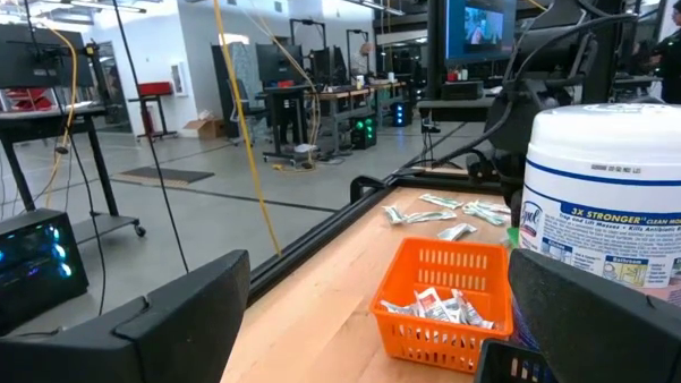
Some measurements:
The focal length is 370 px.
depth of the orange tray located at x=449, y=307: 36 centimetres
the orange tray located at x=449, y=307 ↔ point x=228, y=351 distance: 31 centimetres
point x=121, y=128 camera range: 528 centimetres
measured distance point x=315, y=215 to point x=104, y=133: 446 centimetres
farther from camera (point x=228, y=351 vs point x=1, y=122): point x=1, y=122
